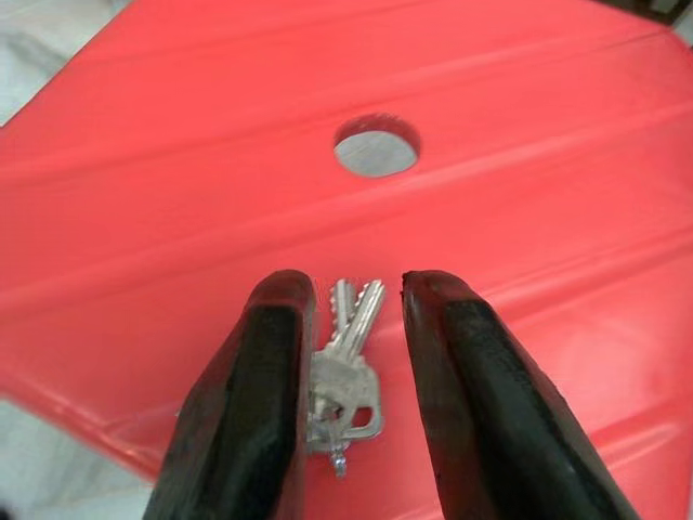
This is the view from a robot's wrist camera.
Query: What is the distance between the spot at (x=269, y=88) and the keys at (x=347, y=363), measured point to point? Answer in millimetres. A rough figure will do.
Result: 106
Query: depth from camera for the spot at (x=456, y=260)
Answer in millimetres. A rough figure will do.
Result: 137
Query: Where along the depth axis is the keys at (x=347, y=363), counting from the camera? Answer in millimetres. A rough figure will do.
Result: 108
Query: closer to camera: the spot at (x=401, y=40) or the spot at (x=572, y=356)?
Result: spot at (x=572, y=356)
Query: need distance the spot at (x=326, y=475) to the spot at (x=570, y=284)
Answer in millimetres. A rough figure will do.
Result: 91
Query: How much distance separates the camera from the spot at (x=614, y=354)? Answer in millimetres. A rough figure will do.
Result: 120
